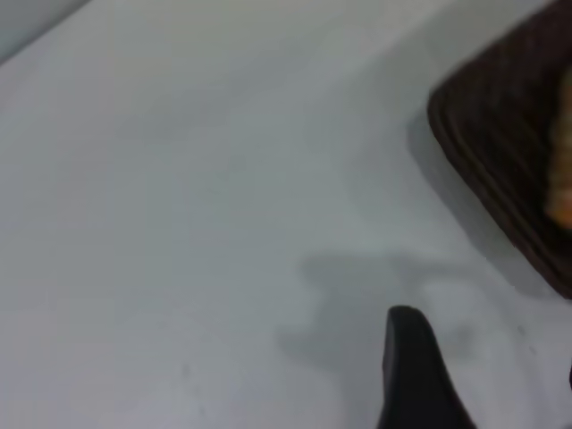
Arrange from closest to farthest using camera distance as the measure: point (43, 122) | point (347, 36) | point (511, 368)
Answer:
point (511, 368) → point (347, 36) → point (43, 122)

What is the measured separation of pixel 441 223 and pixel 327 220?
0.10 metres

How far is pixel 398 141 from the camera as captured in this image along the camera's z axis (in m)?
0.49

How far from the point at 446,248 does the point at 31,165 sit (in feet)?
1.35

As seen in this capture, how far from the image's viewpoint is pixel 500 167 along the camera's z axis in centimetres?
46.8

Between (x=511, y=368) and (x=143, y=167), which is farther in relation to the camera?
(x=143, y=167)

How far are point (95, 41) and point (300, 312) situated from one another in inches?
13.33

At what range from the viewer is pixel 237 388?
0.50m

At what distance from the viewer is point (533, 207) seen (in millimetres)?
455

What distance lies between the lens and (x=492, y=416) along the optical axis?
462mm

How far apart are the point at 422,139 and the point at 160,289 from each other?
0.28m

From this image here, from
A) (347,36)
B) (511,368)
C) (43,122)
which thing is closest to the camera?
(511,368)

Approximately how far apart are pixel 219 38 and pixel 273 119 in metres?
0.10

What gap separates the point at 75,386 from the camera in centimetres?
52.6

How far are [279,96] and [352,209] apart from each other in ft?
0.42

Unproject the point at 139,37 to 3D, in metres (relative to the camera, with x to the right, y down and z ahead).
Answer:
(-0.150, -0.181, 0.546)

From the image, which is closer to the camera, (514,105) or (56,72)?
(514,105)

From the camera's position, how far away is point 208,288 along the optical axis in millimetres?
513

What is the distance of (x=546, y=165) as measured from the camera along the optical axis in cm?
45.9

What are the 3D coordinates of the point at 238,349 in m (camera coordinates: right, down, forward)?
(-0.049, 0.118, 0.503)

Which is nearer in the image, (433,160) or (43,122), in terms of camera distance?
(433,160)

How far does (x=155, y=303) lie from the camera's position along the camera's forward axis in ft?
1.71

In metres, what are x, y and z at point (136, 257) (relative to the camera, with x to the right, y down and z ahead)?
(-0.149, 0.035, 0.527)
